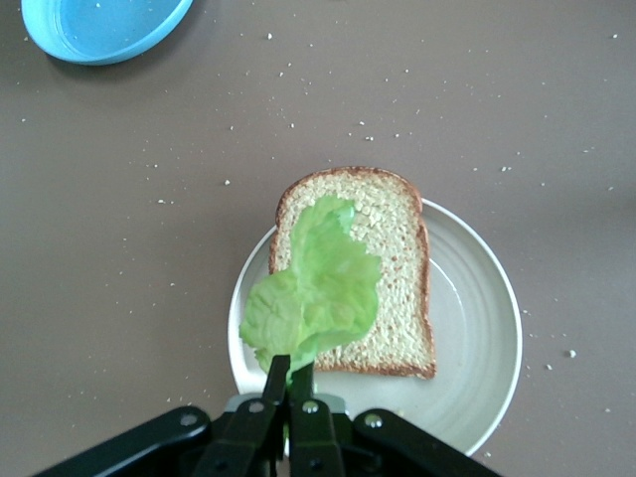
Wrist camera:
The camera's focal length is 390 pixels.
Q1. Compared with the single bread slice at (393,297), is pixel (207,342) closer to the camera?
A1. no

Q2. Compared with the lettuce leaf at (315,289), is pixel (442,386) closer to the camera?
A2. no

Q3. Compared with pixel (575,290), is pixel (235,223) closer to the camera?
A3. no

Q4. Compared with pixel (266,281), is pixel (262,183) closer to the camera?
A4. no

